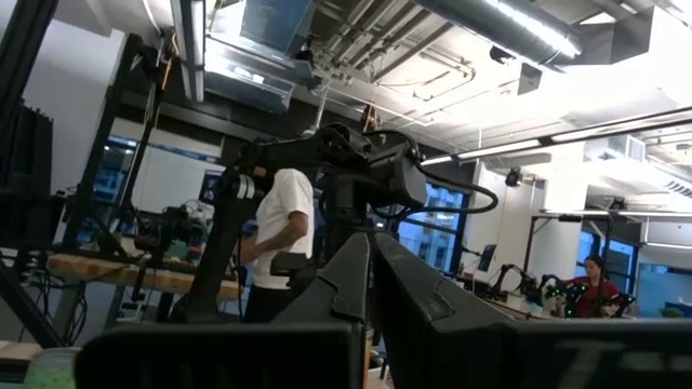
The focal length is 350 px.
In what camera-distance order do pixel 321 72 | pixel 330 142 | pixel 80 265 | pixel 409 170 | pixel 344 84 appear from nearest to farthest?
pixel 409 170 → pixel 330 142 → pixel 80 265 → pixel 321 72 → pixel 344 84

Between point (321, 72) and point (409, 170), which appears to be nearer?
point (409, 170)

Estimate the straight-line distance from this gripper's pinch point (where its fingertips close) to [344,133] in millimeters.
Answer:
372

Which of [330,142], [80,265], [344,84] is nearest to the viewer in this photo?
[330,142]

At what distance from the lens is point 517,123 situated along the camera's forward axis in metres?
3.93

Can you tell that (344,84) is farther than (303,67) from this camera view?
Yes

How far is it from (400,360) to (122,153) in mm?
4324

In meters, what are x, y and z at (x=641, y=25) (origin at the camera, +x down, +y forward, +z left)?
(-1.042, 2.175, -1.854)

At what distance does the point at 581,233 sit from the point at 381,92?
3.17 m

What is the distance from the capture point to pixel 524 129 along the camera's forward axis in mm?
4018

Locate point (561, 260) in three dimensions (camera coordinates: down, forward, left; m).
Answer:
(0.862, 4.428, -2.754)

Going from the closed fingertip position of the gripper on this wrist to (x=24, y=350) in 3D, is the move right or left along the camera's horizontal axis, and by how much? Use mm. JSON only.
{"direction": "left", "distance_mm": 587}

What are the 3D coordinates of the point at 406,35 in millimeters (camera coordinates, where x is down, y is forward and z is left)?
(-1309, 2918, -515)

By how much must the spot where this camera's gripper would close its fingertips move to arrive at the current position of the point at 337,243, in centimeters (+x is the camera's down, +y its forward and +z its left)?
(4.1, 30.8, 1.8)

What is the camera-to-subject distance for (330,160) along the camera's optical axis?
0.47 meters

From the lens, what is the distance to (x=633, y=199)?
4719 millimetres

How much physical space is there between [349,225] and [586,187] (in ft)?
17.59

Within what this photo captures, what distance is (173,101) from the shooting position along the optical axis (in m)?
4.00

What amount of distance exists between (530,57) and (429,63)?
1.11 meters

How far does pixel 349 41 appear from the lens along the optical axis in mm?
3140

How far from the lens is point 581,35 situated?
2.40 m

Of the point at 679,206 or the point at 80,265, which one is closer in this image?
the point at 80,265

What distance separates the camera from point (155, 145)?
391.3 centimetres

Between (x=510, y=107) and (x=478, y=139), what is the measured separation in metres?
0.88

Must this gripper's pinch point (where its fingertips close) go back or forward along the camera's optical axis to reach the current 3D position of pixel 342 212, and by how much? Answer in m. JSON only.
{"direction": "forward", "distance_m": 0.322}

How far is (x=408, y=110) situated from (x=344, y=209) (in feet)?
13.12

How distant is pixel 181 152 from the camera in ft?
13.12
